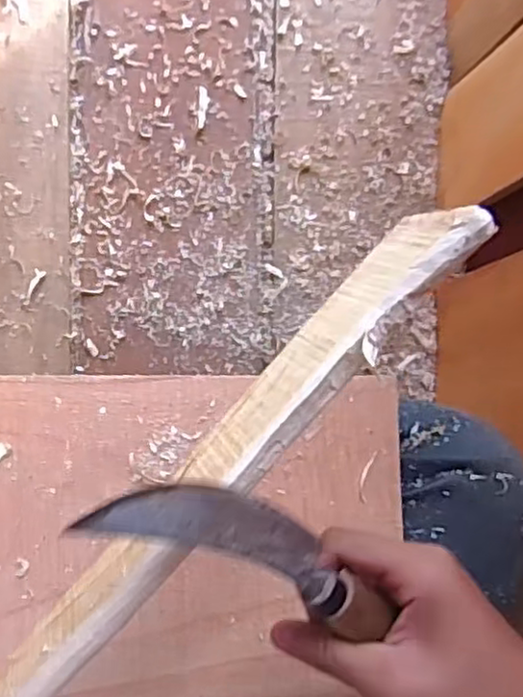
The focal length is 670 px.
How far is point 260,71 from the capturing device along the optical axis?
0.655m

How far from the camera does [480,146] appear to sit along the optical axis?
0.613 meters

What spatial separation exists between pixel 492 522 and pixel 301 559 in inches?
8.29

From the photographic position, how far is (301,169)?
649 millimetres

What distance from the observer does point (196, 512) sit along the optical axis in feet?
0.751

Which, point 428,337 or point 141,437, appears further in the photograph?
point 428,337

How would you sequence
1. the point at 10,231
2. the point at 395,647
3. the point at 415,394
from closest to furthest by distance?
the point at 395,647, the point at 10,231, the point at 415,394

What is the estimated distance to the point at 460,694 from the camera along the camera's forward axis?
0.265 meters

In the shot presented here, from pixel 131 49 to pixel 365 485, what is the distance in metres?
0.445

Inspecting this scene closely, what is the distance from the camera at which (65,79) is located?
610 mm

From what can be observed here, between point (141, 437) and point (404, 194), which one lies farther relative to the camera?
point (404, 194)

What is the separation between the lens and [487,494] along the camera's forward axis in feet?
1.407

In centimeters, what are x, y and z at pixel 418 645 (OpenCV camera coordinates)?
(6.4, 12.4, 27.3)

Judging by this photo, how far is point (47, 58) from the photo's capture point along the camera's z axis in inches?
24.00

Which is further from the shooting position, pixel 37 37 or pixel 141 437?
pixel 37 37

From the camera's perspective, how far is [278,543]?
0.253 m

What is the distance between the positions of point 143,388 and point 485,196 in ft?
1.115

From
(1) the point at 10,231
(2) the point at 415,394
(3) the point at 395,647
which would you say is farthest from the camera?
(2) the point at 415,394

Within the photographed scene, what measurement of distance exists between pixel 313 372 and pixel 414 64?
1.713ft

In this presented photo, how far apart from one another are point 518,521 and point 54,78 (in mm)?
512

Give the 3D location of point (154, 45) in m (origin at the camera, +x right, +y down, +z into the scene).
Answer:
(-0.101, -0.259, 0.636)

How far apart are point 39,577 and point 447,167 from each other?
50.7cm

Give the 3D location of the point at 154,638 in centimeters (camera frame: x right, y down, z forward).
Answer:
(-6.0, 16.3, 34.9)
